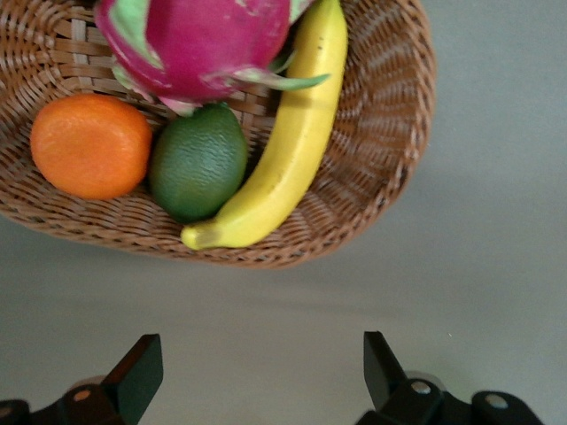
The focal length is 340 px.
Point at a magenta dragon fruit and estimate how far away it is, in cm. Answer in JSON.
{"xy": [186, 53], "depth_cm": 17.1}
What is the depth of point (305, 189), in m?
0.260
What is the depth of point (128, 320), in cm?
33.1
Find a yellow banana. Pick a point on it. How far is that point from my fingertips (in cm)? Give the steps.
Where the fingertips would meet: pixel (263, 338), depth ≈ 16.4 cm
Yellow banana: pixel (282, 176), depth ≈ 24.6 cm
Ahead = object depth - fingertip depth = 24.6 - 16.4 = 8.2 cm
Right of the fingertips ≈ 0.8 cm
Down from the fingertips ≈ -8.6 cm
Distance = sqrt(ahead^2 + right^2 + down^2) = sqrt(8.2^2 + 0.8^2 + (-8.6)^2) = 11.9 cm
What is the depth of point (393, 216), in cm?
34.4
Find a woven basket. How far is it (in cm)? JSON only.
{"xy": [56, 53], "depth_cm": 24.0}
